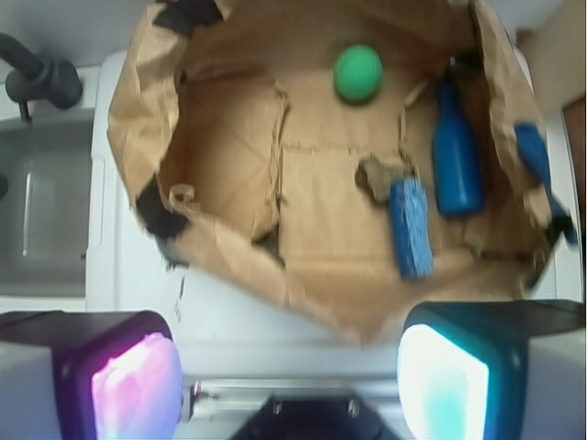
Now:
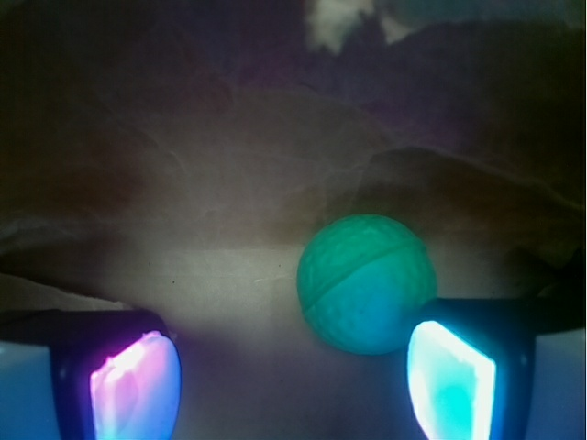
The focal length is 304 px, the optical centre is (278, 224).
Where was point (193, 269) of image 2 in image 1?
[289, 81]
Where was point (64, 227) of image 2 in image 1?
[238, 63]
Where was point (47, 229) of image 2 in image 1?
[231, 64]
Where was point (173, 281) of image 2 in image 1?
[282, 86]
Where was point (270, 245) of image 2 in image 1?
[320, 70]
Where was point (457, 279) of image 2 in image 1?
[396, 83]
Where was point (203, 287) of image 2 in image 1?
[294, 88]
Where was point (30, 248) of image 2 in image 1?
[221, 74]
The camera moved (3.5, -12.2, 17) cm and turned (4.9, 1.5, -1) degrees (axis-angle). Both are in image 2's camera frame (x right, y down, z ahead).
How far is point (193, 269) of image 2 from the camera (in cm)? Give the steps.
In image 1: (289, 81)
Lens distortion: small
Corrected for the turn = (289, 81) rotated by (-4.9, -1.5, 1) degrees = (283, 112)
Parallax in y = 112 − 269 = -157 px
Pixels from centre = 112 − 224 = -112 px
Depth = (focal length × move down − pixels from centre × move ahead) ÷ parallax = (304 × (-12.2) − (-112) × 17) ÷ (-157) = (-3708.8 − (-1904)) ÷ (-157) = -1804.8 ÷ (-157) = 11.5 cm
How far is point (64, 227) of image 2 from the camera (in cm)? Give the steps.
In image 1: (238, 63)
Lens distortion: too large to triangulate
Depth ≈ 10.3 cm
